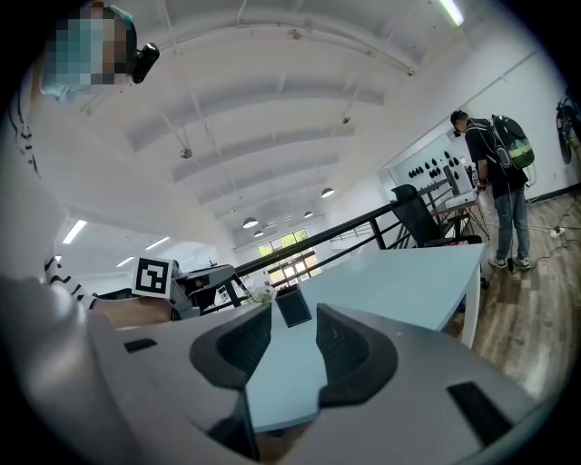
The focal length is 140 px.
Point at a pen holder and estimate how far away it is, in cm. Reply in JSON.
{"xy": [293, 307], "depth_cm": 43.5}
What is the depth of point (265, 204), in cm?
605.2
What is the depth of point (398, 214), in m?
1.098
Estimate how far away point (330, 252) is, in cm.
764.0
